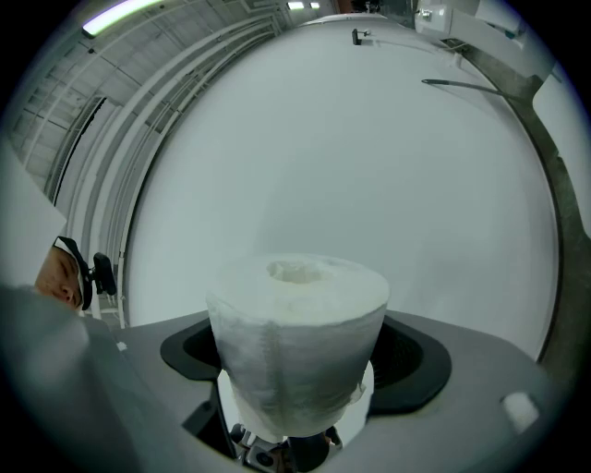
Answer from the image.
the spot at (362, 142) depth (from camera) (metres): 0.254
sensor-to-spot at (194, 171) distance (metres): 0.397
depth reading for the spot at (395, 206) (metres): 0.229
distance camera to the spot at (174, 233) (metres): 0.381
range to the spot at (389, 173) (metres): 0.235
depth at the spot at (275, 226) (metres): 0.290
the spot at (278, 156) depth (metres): 0.307
